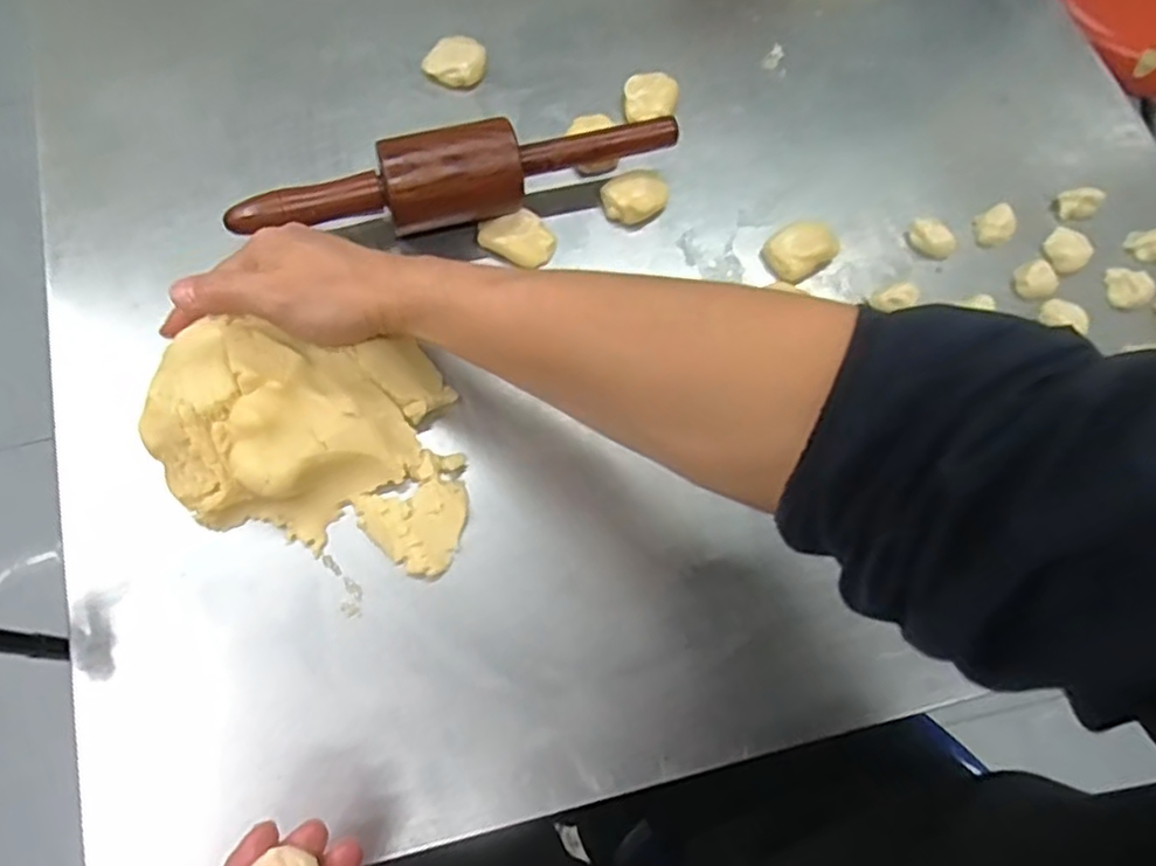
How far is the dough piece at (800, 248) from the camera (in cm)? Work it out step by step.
Edge pixels: (767, 269), (831, 229)
Real span ≈ 5.2 cm
Span in the image = √((831 − 767)² + (269 − 229)²) = 75 px
Focal length ≈ 740 px
Depth = focal length × real span ÷ span in the image = 740 × 5.2 ÷ 75 = 51.3 cm
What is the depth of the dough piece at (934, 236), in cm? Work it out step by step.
Edge pixels: (905, 239), (956, 239)
Real span ≈ 3.5 cm
Span in the image = 956 − 905 = 51 px
Depth = focal length × real span ÷ span in the image = 740 × 3.5 ÷ 51 = 50.8 cm
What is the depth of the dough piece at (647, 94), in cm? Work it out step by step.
Edge pixels: (622, 97), (679, 97)
Real span ≈ 4.3 cm
Span in the image = 679 − 622 = 57 px
Depth = focal length × real span ÷ span in the image = 740 × 4.3 ÷ 57 = 55.8 cm
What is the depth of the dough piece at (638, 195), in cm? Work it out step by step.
Edge pixels: (599, 196), (669, 196)
Real span ≈ 4.9 cm
Span in the image = 669 − 599 = 70 px
Depth = focal length × real span ÷ span in the image = 740 × 4.9 ÷ 70 = 51.8 cm
